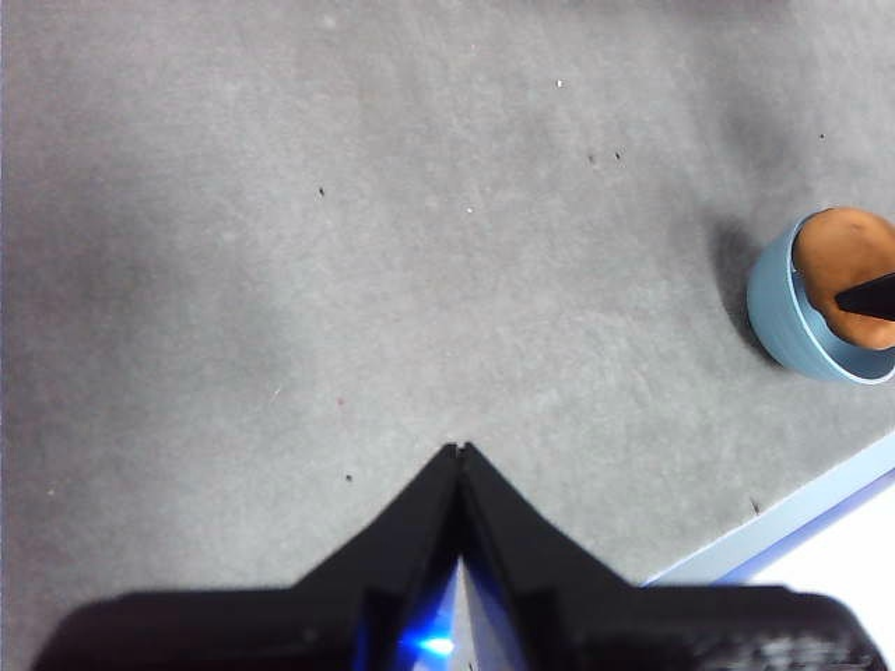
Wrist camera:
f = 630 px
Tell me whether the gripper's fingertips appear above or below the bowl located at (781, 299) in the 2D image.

below

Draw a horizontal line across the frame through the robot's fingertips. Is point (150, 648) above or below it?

below

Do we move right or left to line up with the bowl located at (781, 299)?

right

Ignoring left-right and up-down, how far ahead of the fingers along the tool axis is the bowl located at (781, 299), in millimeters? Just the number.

289

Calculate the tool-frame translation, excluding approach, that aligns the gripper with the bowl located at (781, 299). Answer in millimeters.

right 207 and down 51

